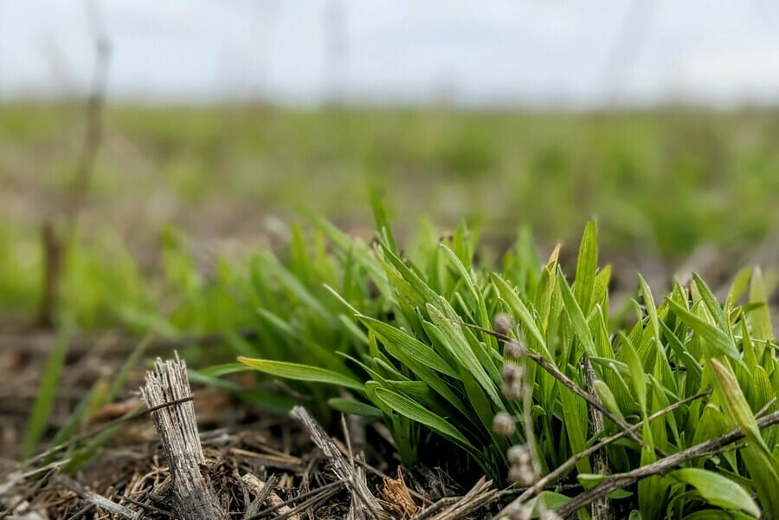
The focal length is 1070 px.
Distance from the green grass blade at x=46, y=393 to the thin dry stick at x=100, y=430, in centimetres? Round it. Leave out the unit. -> 7
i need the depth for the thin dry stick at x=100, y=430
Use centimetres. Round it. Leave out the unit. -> 33
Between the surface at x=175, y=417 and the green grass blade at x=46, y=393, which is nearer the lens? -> surface at x=175, y=417
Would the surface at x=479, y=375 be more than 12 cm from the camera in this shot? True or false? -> True
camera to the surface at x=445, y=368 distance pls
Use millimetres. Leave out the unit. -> 301
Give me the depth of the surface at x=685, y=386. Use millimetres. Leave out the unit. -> 297
